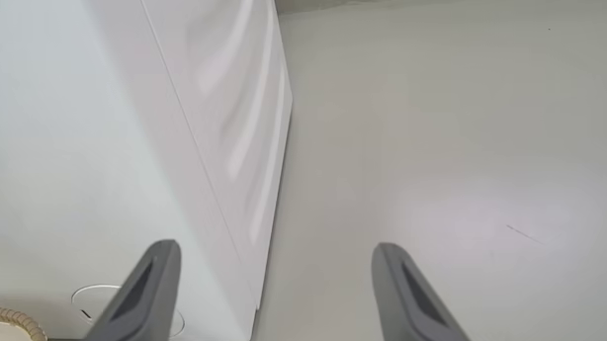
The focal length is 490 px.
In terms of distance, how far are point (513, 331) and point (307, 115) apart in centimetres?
42.1

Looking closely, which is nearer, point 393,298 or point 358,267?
point 393,298

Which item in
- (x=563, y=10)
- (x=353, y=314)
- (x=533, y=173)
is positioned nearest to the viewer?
(x=353, y=314)

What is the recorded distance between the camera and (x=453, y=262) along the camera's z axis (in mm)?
533

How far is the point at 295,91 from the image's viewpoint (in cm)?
81.6

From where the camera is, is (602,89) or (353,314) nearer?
(353,314)

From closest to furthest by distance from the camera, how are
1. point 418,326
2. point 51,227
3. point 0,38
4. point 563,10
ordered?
1. point 418,326
2. point 0,38
3. point 51,227
4. point 563,10

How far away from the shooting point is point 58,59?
25.5 centimetres

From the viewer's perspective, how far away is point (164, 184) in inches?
12.47

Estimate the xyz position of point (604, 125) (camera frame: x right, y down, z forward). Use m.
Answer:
(0.376, -0.056, 0.647)

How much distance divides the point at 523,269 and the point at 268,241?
0.264 m

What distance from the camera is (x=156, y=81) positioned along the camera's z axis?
0.977 ft

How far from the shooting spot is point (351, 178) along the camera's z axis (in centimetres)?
65.0

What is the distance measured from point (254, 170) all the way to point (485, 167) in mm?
295

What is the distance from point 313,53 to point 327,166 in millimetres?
308

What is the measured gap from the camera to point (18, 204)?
34.5 centimetres

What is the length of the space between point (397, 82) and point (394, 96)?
3.4 cm

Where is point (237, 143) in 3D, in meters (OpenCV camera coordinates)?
(-0.060, -0.024, 0.459)

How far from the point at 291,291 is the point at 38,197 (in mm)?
288

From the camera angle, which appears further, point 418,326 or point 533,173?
point 533,173

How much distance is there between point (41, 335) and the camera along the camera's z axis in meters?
0.378

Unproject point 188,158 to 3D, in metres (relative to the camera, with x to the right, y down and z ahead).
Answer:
(-0.080, -0.008, 0.343)

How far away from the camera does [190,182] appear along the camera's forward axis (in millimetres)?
346
